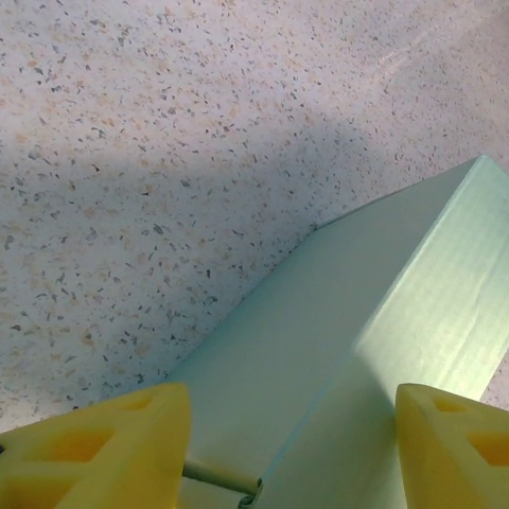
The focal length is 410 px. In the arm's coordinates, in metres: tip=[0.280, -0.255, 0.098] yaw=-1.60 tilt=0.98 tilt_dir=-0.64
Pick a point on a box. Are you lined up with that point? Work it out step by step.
Box: at (369, 350)
Going straight down, the gripper lands at: (289, 405)
Offset right in the picture: about 0.013 m
Offset up in the picture: about 0.012 m
Picture right, in the arm's axes = (cos(yaw), sin(yaw)) = (cos(-1.60), sin(-1.60)) = (-0.029, -1.000)
Picture up, in the arm's axes = (-sin(yaw), cos(yaw)) = (1.000, -0.029)
Move = offset right * picture right + offset up * picture up = 0.013 * (-0.029, -1.000) + 0.012 * (1.000, -0.029) = (0.012, -0.013) m
New position = tip + move = (0.280, -0.255) + (0.012, -0.013) = (0.292, -0.268) m
Length of the move = sqrt(0.012^2 + (-0.013)^2) = 0.018 m
Lined up (within 0.02 m)? 0.018 < 0.02, so yes
